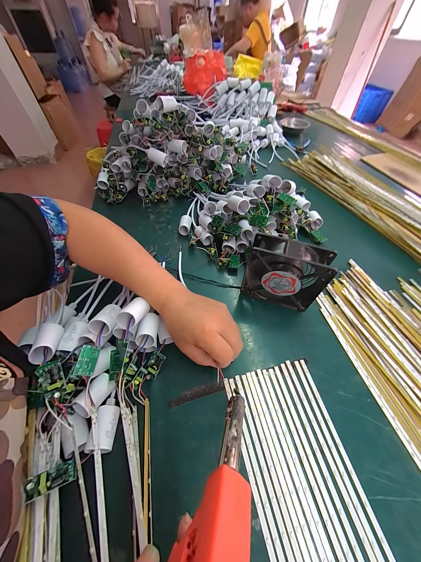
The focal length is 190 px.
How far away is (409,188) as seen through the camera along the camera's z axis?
2.084 ft

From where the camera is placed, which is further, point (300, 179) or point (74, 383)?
point (300, 179)

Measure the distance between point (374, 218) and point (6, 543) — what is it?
30.08 inches

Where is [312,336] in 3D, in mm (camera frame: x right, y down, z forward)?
(170, 92, 324)

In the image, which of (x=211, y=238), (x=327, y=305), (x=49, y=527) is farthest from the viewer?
(x=211, y=238)

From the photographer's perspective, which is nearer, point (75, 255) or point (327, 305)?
point (75, 255)

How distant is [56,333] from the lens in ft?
0.84

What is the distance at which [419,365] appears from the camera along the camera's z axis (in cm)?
28.6

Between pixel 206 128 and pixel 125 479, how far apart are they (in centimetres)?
70.2

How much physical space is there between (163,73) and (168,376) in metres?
2.07

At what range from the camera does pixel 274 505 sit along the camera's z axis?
0.21 meters

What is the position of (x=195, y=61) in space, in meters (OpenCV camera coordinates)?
(-0.081, -1.158, 1.025)

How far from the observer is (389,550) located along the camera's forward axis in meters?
0.19

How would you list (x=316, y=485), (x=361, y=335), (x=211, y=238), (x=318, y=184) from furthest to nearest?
(x=318, y=184) → (x=211, y=238) → (x=361, y=335) → (x=316, y=485)

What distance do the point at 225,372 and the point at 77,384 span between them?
0.644 feet

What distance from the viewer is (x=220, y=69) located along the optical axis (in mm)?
1014

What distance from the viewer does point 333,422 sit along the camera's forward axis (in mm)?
255

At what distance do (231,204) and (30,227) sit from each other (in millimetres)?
319

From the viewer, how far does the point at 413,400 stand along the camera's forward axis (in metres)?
0.26

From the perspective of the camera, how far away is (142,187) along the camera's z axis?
1.794ft

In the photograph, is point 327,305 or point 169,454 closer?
point 169,454

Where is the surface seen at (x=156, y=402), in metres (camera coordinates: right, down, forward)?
(-0.074, 0.166, 0.264)

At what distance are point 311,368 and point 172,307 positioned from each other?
228mm
